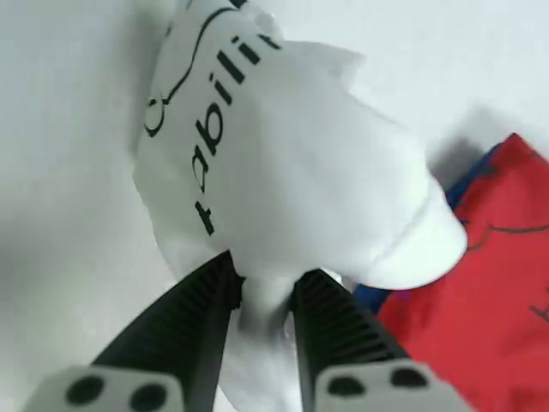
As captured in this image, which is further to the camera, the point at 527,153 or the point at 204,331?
the point at 527,153

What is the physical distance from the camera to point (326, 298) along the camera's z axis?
0.354 ft

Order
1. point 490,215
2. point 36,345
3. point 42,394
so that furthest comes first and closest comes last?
point 36,345 → point 490,215 → point 42,394

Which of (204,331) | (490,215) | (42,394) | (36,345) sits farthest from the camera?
(36,345)

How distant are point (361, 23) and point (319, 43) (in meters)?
0.029

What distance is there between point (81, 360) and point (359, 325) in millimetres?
222

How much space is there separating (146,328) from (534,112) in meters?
0.247

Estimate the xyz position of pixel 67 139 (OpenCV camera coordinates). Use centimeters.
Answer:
(-12.2, -3.8, 21.9)

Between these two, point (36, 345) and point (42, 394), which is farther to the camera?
point (36, 345)

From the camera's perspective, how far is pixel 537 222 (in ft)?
0.662

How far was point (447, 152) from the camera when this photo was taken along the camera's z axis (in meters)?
0.235

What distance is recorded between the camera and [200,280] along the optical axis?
11.4 cm

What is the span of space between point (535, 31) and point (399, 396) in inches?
9.41

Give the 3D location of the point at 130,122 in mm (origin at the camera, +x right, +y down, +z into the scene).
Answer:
(-86, -47, 219)

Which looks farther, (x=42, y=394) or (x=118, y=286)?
(x=118, y=286)

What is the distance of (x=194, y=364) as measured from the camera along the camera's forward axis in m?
0.083

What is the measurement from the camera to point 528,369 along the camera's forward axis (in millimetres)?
214

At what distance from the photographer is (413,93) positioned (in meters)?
0.226

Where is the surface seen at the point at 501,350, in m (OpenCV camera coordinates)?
(0.118, 0.078, 0.210)

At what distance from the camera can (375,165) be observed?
107mm

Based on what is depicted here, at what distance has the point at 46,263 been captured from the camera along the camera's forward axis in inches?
9.19

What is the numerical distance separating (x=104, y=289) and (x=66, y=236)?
0.039 metres

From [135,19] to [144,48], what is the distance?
1.5 centimetres
